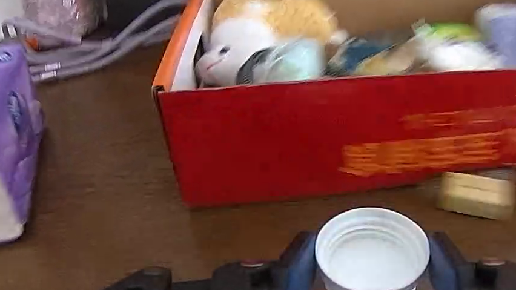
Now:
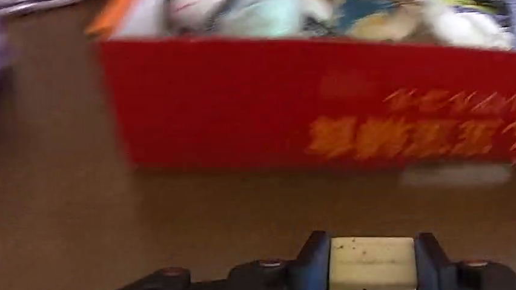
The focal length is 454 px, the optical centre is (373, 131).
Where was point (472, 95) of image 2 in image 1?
[472, 112]
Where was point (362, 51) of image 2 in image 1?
[375, 86]
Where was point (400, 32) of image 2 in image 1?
[400, 67]
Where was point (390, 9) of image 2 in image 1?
[388, 49]
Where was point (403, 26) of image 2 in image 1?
[403, 62]
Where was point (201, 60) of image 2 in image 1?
[251, 104]
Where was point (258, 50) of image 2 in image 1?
[297, 91]
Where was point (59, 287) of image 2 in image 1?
out of view
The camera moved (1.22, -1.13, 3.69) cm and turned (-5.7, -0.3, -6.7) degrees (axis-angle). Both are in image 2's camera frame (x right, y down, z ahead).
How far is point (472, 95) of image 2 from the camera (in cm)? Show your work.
In image 1: (472, 112)
Lens distortion: small
Corrected for the turn = (472, 112) rotated by (5.7, 0.3, 6.7) degrees = (479, 78)
Shift in y = 78 - 95 = -17 px
Pixels from centre = 78 - 131 = -53 px
Depth = (focal length * move down - pixels from centre * move ahead) / shift = (454 * (-1.13) - (-53) * 3.69) / (-17) = (-513.02 - (-195.57)) / (-17) = -317.45 / (-17) = 18.7 cm
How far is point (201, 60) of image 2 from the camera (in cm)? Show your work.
In image 1: (251, 104)
Lens distortion: too large to triangulate
Depth by eye: about 15.4 cm
